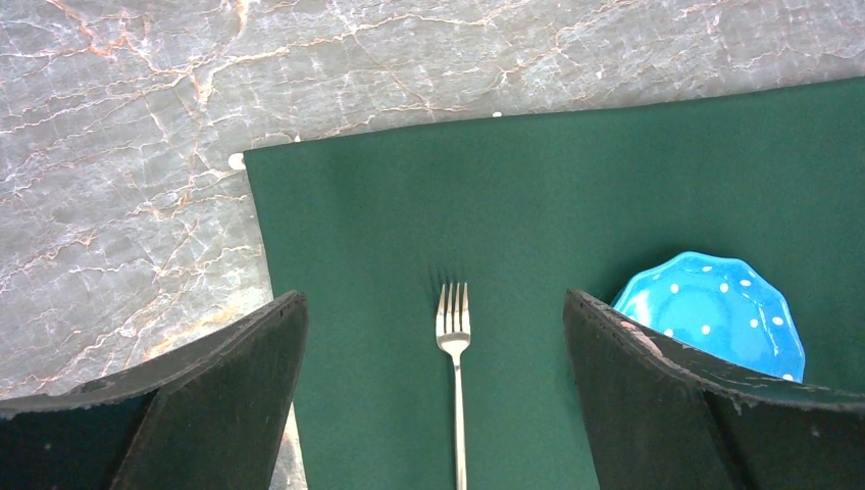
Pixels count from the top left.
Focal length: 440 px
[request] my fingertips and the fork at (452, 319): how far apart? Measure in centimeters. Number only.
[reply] 19.5
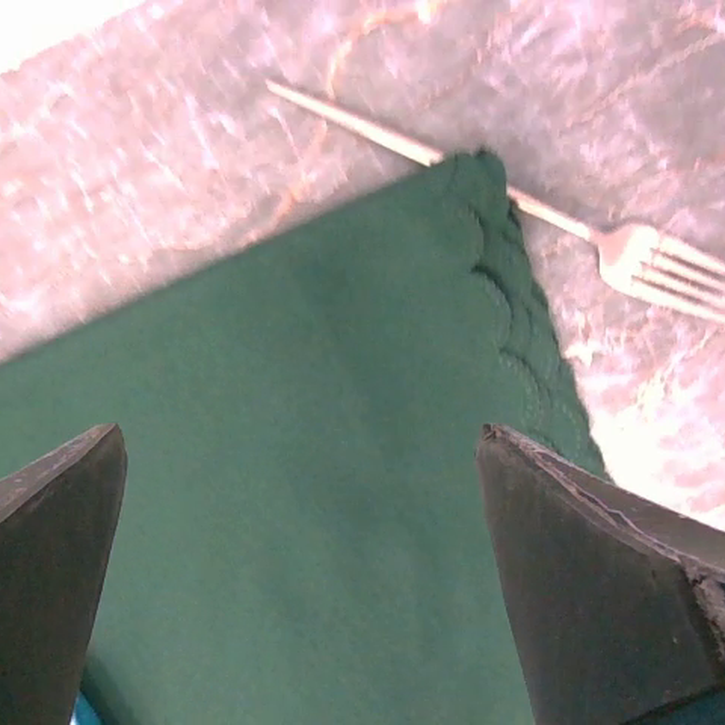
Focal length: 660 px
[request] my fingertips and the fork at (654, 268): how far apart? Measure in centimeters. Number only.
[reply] 19.3
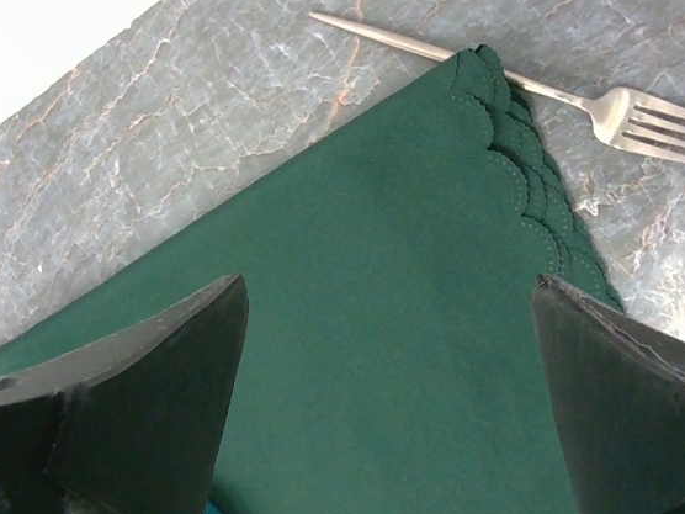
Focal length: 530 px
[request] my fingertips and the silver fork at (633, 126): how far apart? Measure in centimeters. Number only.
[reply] 16.0
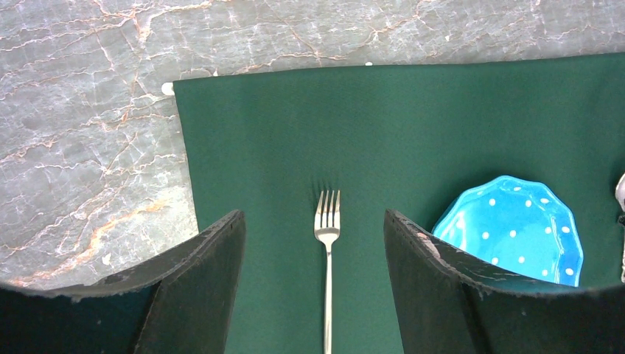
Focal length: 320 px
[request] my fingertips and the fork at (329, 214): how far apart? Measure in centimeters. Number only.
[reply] 18.0
